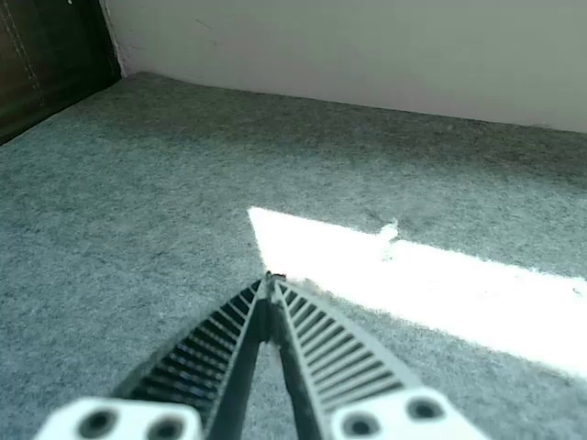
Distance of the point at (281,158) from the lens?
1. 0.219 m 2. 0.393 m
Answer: 2.
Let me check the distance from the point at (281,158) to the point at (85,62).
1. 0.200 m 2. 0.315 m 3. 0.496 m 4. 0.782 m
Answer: 2.
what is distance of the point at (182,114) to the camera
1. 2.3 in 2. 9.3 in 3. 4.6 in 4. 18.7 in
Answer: 4.
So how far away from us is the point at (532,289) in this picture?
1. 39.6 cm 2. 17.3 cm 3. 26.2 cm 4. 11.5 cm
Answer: 3.
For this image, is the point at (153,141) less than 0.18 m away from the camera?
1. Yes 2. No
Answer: 2.
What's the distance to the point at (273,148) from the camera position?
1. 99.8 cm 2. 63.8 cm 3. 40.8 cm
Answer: 3.
